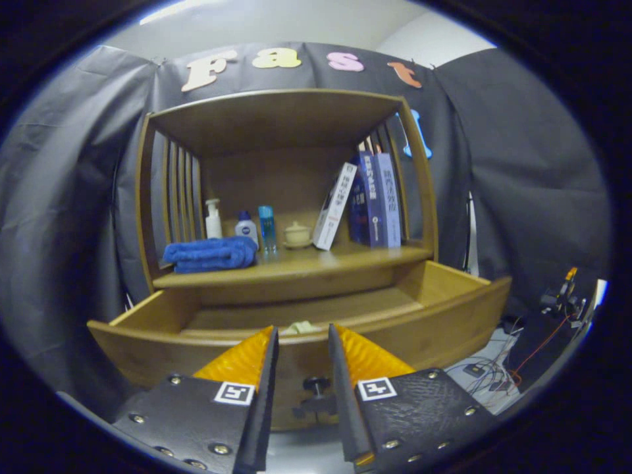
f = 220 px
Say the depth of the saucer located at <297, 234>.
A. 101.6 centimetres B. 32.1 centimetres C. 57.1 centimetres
C. 57.1 centimetres
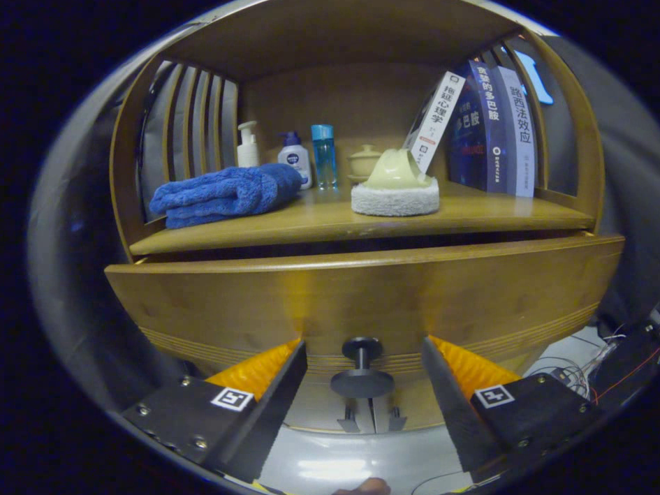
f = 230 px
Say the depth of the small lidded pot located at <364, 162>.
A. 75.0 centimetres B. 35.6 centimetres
B. 35.6 centimetres
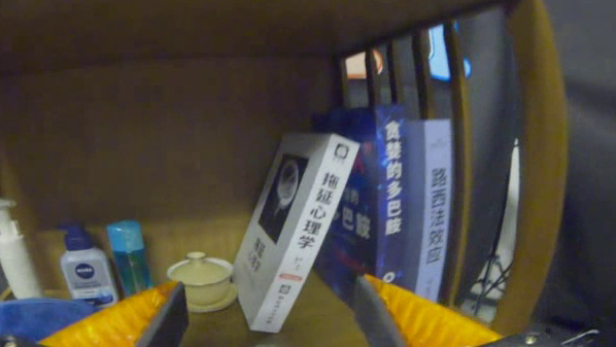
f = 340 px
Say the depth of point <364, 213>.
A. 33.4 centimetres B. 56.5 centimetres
A. 33.4 centimetres
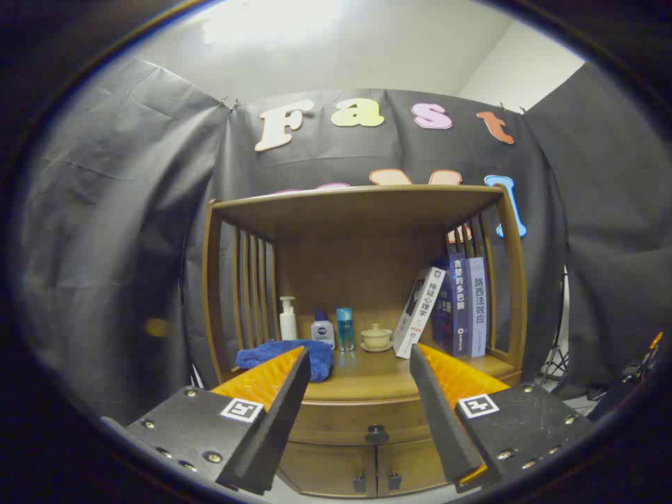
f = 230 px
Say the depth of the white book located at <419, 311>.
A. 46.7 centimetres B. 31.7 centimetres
A. 46.7 centimetres
